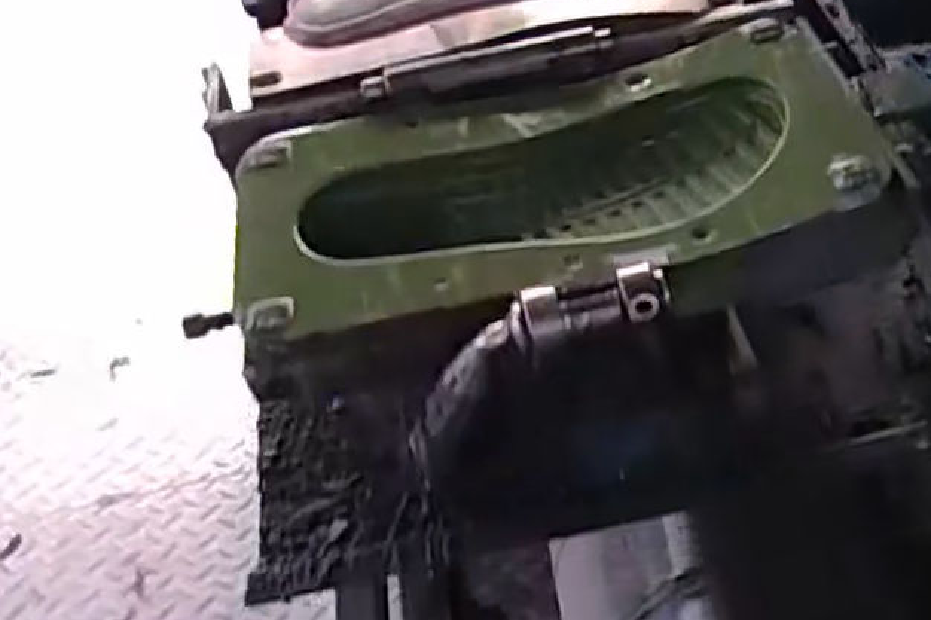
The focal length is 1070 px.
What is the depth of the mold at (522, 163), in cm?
60.4
